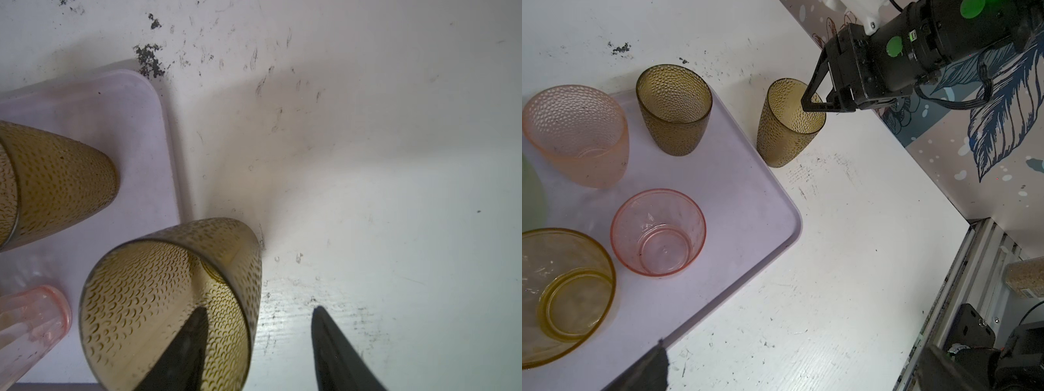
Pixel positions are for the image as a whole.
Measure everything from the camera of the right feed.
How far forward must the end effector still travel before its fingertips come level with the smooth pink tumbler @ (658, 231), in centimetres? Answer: 18.8 centimetres
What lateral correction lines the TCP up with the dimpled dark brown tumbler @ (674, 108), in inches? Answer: Left by 5.8 inches
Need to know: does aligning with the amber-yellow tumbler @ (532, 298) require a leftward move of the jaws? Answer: Yes
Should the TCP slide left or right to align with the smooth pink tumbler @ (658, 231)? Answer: Left
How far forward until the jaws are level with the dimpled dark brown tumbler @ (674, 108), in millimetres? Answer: 289 millimetres
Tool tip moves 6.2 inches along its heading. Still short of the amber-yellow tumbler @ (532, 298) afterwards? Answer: No
